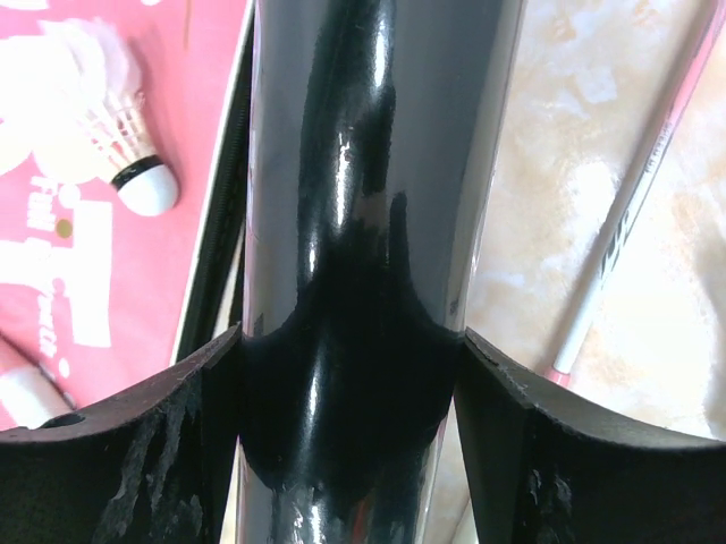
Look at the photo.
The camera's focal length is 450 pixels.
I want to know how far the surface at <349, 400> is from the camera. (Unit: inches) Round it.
4
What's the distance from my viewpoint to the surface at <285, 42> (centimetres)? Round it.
9
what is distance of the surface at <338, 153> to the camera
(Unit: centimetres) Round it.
9
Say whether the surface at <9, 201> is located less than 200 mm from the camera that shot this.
Nope
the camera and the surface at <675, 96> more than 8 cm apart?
Yep
